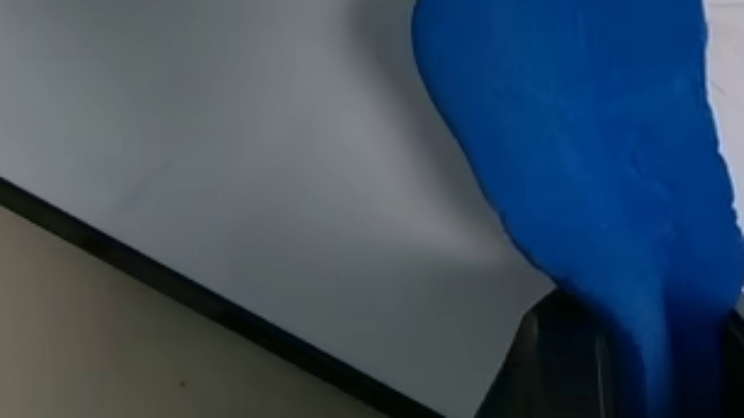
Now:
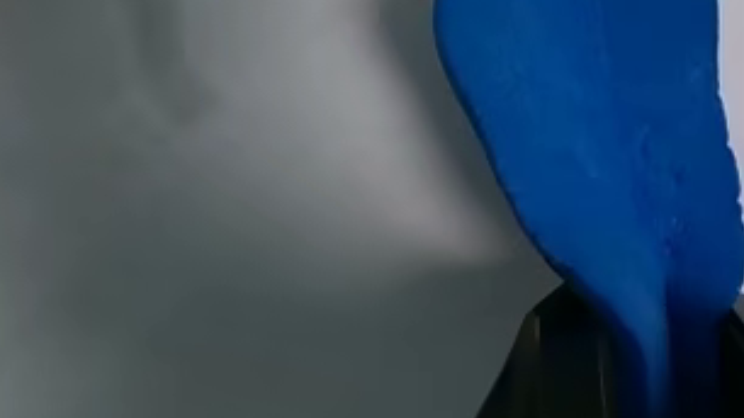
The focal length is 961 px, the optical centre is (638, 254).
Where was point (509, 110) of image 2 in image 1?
moved
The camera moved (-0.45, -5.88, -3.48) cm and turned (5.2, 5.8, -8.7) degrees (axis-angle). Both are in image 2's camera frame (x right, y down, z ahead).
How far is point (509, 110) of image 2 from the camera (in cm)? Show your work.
In image 1: it moved, so can't triangulate
Depth ≈ 10.7 cm
